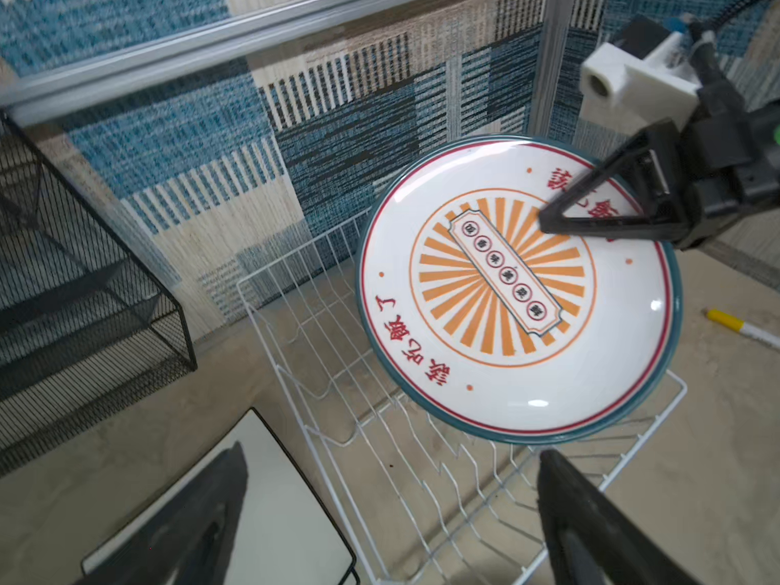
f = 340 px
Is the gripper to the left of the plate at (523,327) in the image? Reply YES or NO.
YES.
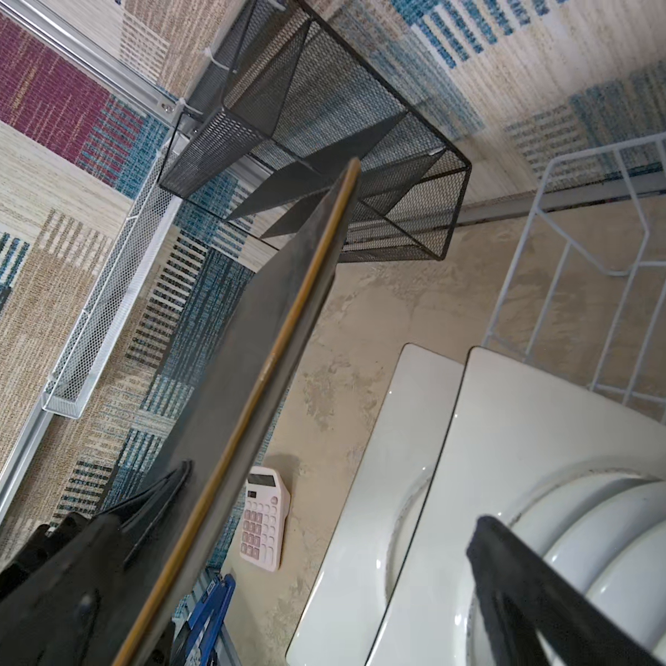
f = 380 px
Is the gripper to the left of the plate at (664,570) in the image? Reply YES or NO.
YES.
